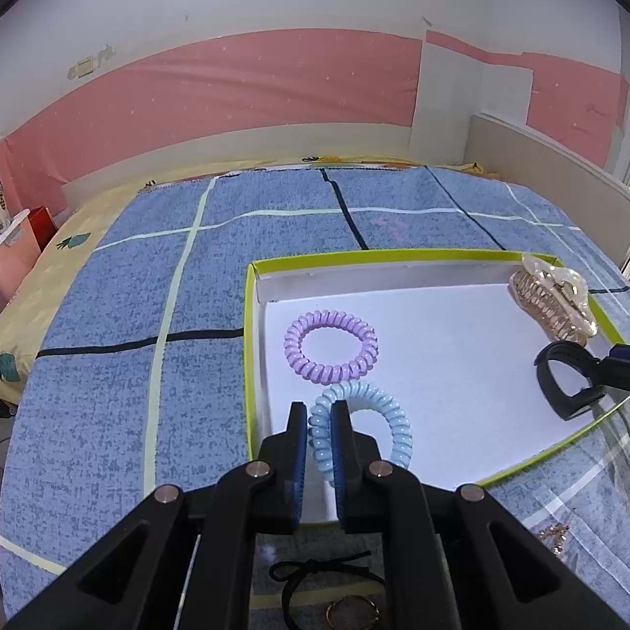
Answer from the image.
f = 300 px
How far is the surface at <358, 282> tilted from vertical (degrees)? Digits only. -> 13
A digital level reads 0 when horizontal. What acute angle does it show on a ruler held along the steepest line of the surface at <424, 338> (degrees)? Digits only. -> 1
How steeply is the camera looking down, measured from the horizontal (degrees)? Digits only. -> 46
